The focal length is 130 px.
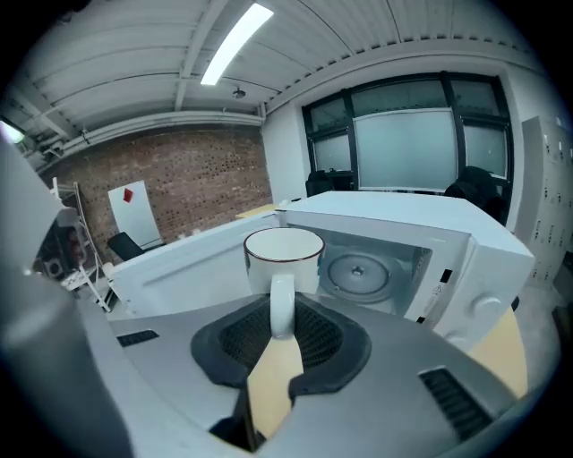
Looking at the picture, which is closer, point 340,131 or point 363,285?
point 363,285

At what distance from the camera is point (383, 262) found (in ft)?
1.199

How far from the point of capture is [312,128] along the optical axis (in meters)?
2.557

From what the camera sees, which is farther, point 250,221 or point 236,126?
point 236,126

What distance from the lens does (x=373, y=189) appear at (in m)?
2.165

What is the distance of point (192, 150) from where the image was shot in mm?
2113

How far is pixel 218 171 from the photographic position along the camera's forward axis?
8.406 feet

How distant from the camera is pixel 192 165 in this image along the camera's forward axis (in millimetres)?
2182

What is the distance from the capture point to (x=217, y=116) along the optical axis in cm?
199.3

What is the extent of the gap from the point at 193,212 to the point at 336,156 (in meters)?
3.030

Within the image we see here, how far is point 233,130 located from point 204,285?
3439mm

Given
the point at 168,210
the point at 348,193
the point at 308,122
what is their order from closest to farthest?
the point at 348,193 → the point at 168,210 → the point at 308,122

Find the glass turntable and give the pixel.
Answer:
(358, 267)

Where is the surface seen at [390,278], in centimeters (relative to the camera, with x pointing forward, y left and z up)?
(30.6, -29.6, -14.2)

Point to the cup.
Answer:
(283, 254)

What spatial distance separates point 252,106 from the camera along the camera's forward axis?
2467 millimetres

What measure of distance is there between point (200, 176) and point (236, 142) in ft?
3.750

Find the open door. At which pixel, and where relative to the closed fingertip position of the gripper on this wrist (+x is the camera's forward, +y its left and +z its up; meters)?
(178,260), offset (0.098, 0.183, -0.007)

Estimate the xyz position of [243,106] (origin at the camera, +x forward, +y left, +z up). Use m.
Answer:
(2.366, 0.927, 2.740)

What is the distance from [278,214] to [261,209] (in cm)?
162.5
